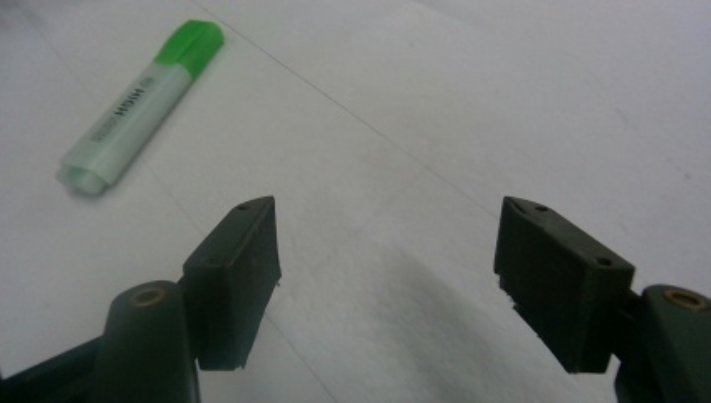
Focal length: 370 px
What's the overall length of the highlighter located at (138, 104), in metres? Roughly 0.121 metres.
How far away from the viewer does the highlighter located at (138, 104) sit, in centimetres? Roughly 18.5 centimetres.
